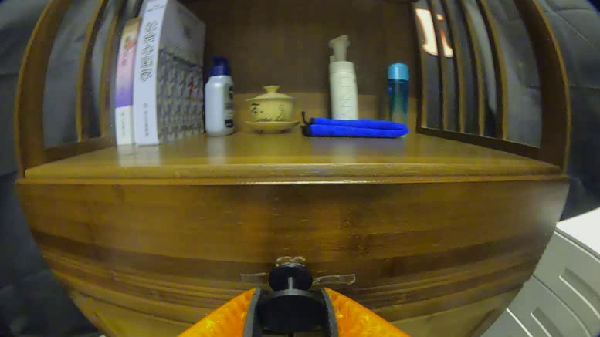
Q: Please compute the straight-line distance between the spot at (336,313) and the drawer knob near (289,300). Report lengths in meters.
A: 0.025
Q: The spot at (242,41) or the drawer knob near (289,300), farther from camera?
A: spot at (242,41)
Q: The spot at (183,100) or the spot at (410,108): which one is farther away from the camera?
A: spot at (410,108)
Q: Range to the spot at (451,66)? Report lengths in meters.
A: 0.332
